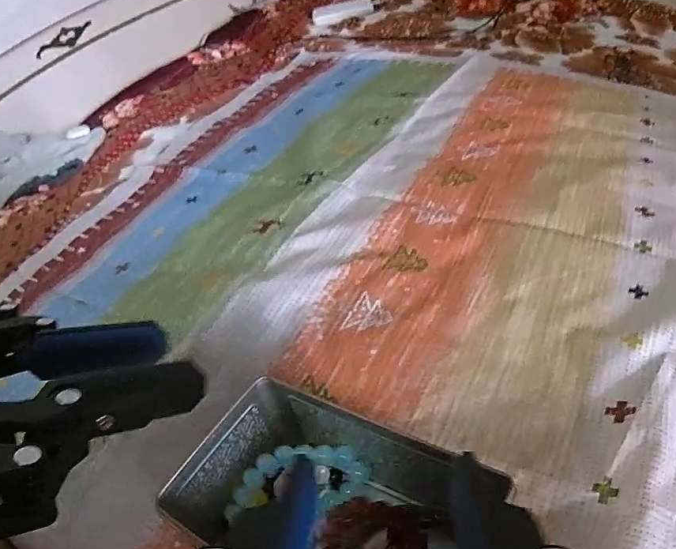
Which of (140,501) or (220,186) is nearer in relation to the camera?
(140,501)

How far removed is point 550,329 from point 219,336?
0.796ft

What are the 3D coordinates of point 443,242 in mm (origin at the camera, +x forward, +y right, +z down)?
(405, 88, -28)

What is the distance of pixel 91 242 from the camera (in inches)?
20.66

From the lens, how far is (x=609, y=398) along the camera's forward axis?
263 mm

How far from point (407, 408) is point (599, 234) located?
0.770 feet

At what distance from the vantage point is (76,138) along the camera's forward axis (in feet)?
2.477

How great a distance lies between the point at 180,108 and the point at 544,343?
2.403ft

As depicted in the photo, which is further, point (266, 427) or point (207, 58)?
point (207, 58)

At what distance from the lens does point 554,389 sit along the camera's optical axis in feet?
0.910

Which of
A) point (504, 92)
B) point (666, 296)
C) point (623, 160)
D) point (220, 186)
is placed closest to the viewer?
point (666, 296)

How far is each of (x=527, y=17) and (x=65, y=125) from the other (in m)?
0.956

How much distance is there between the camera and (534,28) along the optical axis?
80.6 cm

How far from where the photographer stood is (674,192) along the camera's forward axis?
1.333ft

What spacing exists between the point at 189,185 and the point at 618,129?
1.743 feet

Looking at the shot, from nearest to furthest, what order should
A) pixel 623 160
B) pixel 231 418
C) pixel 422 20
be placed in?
pixel 231 418, pixel 623 160, pixel 422 20

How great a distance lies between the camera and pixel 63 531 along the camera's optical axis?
0.831ft

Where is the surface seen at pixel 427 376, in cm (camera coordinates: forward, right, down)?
(30.4, 5.7, 6.5)

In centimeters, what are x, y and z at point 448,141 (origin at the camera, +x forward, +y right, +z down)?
(53.7, 12.4, -15.6)

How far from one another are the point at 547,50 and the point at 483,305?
0.639m

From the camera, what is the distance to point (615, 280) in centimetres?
33.3

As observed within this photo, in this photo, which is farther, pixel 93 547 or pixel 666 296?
pixel 666 296

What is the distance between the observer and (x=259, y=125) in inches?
26.11
